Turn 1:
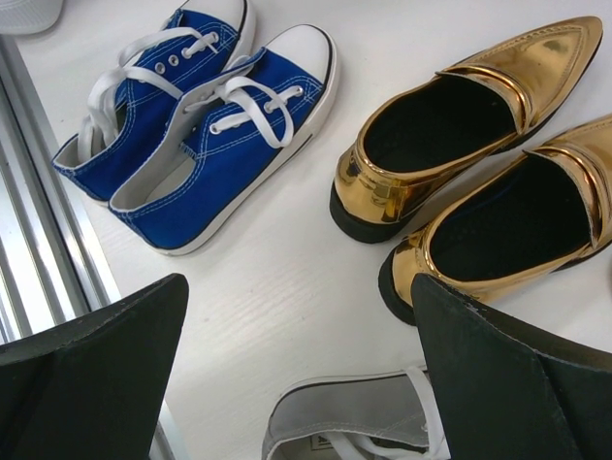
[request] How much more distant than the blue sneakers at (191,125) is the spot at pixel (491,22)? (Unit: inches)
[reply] Roughly 3.3 inches.
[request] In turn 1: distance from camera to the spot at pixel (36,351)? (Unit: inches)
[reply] Roughly 3.0 inches.
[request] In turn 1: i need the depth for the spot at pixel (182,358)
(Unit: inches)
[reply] Roughly 12.3 inches.
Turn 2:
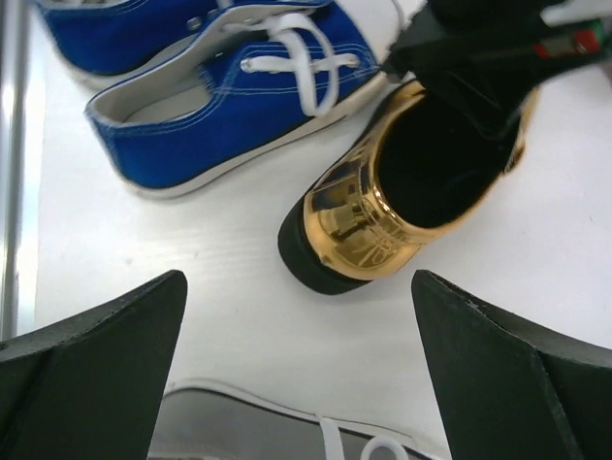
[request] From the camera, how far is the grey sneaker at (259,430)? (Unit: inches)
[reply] Roughly 8.9 inches.
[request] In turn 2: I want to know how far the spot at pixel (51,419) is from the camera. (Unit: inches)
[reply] Roughly 2.8 inches.
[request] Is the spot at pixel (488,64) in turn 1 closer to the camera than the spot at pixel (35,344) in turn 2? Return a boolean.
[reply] False
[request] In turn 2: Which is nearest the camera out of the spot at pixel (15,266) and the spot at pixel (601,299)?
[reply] The spot at pixel (15,266).
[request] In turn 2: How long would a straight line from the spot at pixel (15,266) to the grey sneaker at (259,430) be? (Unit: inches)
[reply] Roughly 7.5 inches.
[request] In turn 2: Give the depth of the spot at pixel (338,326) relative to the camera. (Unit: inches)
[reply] Roughly 10.9 inches.
